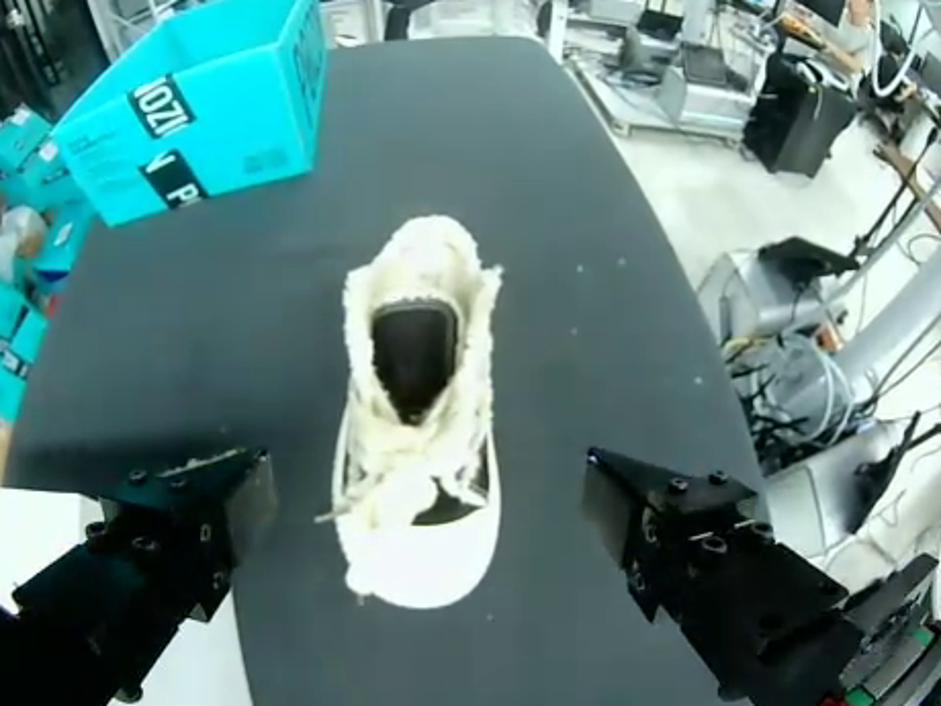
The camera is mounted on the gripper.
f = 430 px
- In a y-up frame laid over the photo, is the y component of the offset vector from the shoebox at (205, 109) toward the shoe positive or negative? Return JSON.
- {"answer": "negative"}
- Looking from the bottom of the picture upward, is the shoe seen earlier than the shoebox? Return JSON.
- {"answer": "yes"}
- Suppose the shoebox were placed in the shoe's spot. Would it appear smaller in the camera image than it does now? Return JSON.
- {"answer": "no"}
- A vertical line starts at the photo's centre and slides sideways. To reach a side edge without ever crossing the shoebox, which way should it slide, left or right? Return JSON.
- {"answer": "right"}
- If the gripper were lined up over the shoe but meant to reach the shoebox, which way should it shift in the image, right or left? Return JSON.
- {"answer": "left"}
